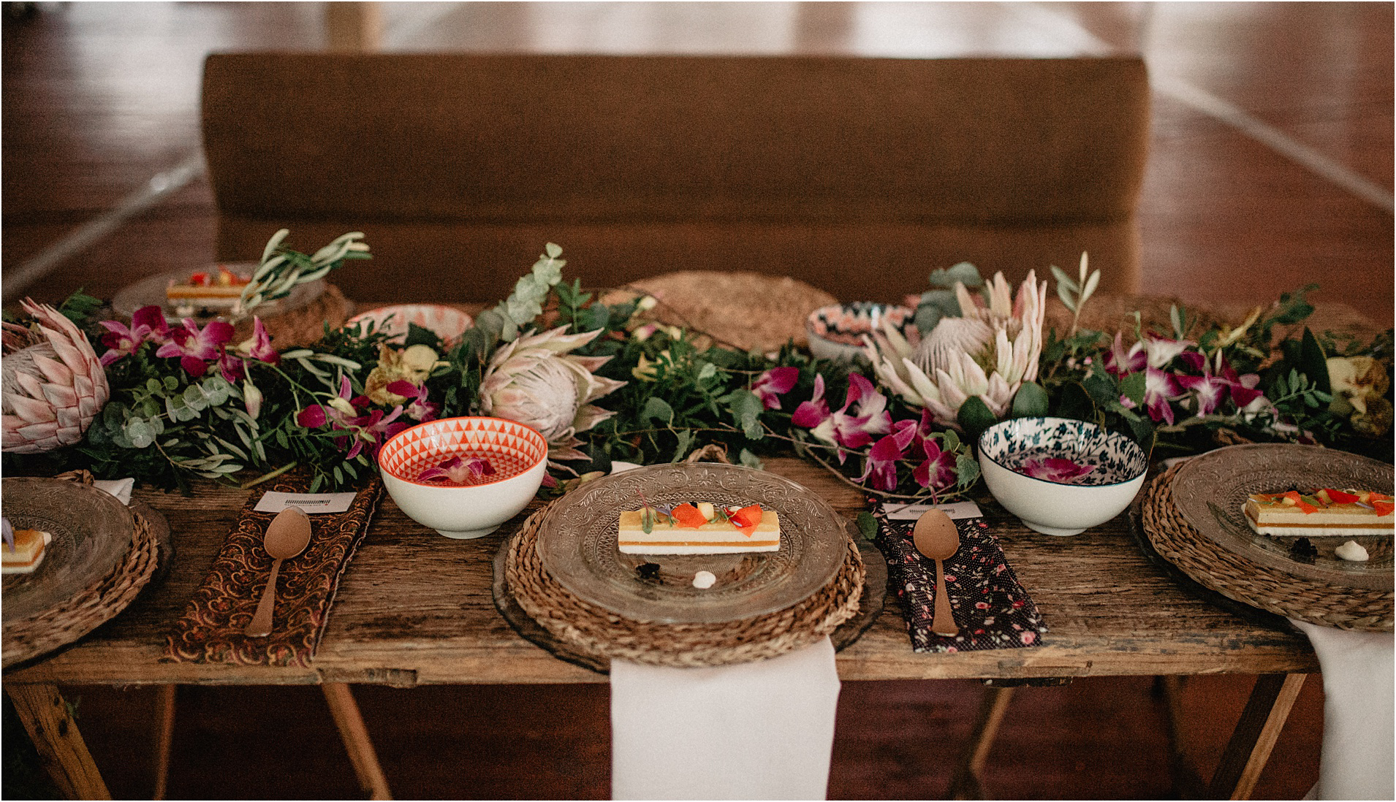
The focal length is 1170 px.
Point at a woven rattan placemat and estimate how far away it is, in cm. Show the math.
Position in the image: (669, 639)
Edge pixels: (496, 602), (859, 631)
Size in pixels = √((859 − 496)² + (631 − 602)²) = 364 px
Real size ≈ 32.0 cm
Distance from the camera = focal length × real size ÷ size in pixels = 1170 × 32.0 ÷ 364 = 102.9 cm
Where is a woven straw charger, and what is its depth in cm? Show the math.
Position in the image: (669, 597)
Edge pixels: (498, 575), (865, 572)
Size in pixels = √((865 − 498)² + (575 − 572)²) = 367 px
Real size ≈ 33.3 cm
Distance from the camera = focal length × real size ÷ size in pixels = 1170 × 33.3 ÷ 367 = 106.2 cm
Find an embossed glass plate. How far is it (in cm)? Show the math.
Position in the image: (672, 578)
Edge pixels: (538, 544), (845, 547)
Size in pixels = √((845 − 538)² + (547 − 544)²) = 307 px
Real size ≈ 28.8 cm
Distance from the camera = focal length × real size ÷ size in pixels = 1170 × 28.8 ÷ 307 = 109.8 cm
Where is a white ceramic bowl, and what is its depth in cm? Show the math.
Position in the image: (472, 498)
Edge pixels: (383, 478), (546, 466)
Size in pixels = √((546 − 383)² + (478 − 466)²) = 163 px
Real size ≈ 16.8 cm
Distance from the camera = focal length × real size ÷ size in pixels = 1170 × 16.8 ÷ 163 = 120.6 cm
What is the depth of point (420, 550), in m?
1.19
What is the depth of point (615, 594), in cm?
104.1
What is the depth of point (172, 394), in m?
1.27
